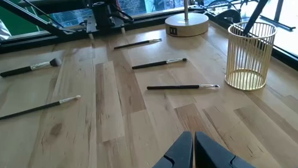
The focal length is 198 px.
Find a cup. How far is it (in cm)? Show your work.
Position in the image: (251, 55)
Opposite edges: (227, 54), (270, 57)
Size in the image = √((270 - 227)² + (57 - 54)²) = 43 px
Actual size ≈ 7.3 cm
Distance from the camera = focal length · actual size / size in the image = 198 · 7.3 / 43 = 33.6 cm
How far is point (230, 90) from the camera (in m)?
0.369
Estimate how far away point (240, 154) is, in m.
0.259
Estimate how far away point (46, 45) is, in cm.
62.5
